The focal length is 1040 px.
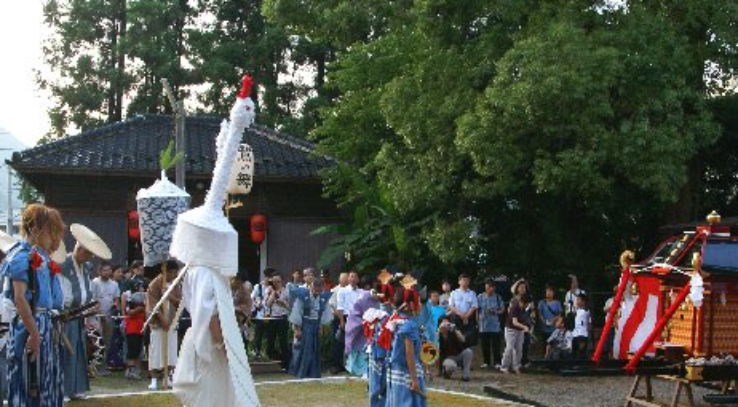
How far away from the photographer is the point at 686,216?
2082 cm

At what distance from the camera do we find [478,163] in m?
18.7

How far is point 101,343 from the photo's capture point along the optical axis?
17369 mm

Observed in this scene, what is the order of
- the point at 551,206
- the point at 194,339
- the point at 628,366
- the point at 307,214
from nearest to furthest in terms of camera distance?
the point at 194,339, the point at 628,366, the point at 551,206, the point at 307,214

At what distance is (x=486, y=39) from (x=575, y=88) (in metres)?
2.39

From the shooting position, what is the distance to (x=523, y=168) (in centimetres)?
1882

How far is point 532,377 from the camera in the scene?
1705 centimetres

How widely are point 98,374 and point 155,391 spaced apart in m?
3.68

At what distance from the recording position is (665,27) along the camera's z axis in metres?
17.7

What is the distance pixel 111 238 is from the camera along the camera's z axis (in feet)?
77.8

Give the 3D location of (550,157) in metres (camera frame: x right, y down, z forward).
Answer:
(3.15, -0.80, 18.15)

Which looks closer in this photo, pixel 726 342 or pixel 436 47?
pixel 726 342

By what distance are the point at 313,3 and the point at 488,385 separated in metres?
9.86

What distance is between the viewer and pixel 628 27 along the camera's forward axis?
17.7 metres

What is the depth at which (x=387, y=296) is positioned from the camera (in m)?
9.45

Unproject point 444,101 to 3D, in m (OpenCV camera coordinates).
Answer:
(1.37, -1.84, 18.91)

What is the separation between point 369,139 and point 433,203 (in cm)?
297

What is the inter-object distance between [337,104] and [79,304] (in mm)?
12390

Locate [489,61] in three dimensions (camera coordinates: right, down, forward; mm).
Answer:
(2151, -2531, 18668)

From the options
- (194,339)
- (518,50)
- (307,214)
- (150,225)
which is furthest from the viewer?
(307,214)

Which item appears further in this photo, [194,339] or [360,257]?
[360,257]

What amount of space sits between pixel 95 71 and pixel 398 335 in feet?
79.3

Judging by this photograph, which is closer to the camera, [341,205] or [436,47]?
[436,47]
